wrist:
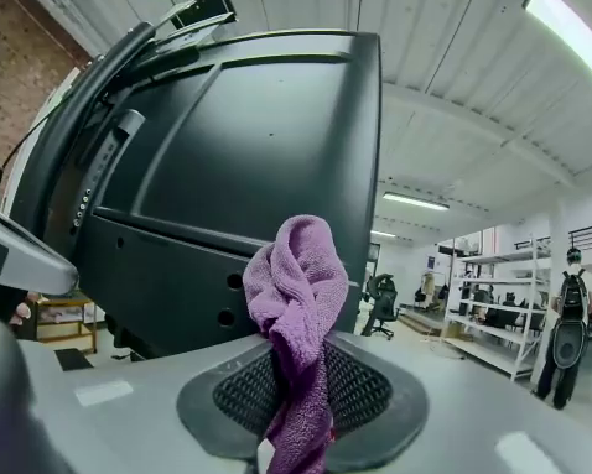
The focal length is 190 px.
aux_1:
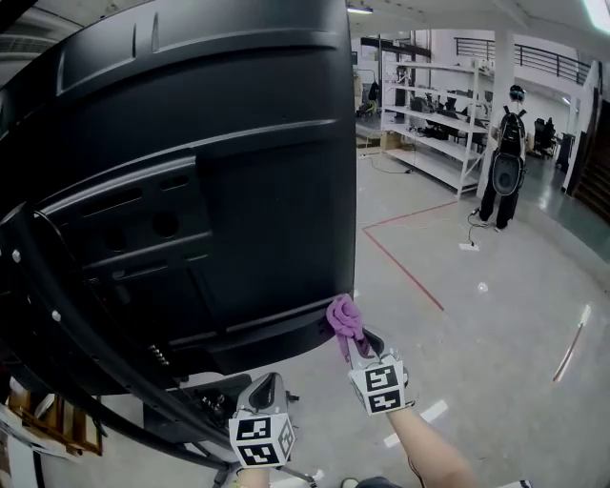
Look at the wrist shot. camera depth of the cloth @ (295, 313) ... 3.8 inches
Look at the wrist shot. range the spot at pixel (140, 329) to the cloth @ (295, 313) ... 6.7 inches
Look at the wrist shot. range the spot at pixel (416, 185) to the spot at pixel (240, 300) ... 133.7 inches
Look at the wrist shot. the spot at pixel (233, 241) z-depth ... 6.6 inches
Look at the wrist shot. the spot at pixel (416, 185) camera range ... 106.6 inches
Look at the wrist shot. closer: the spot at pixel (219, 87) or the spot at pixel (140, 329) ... the spot at pixel (140, 329)
